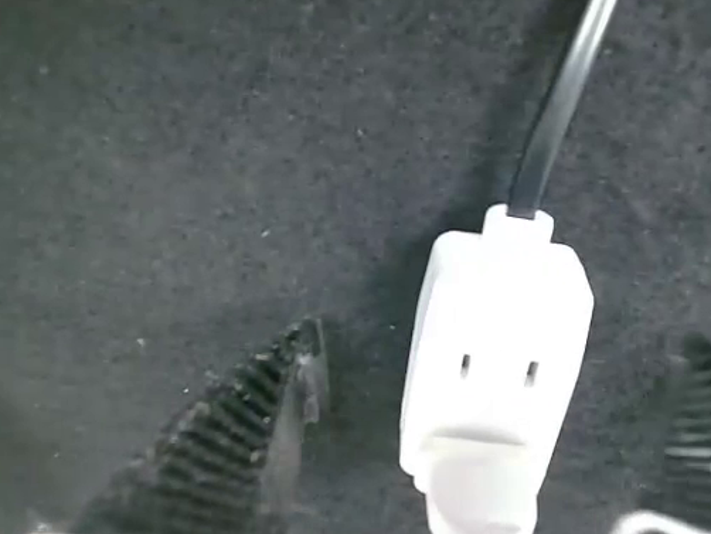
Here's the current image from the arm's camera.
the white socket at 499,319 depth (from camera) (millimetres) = 110
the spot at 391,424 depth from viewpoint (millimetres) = 150
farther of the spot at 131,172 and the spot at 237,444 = spot at 131,172
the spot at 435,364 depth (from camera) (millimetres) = 112
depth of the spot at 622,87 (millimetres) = 110
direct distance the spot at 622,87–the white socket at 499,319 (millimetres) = 46
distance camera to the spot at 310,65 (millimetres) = 110
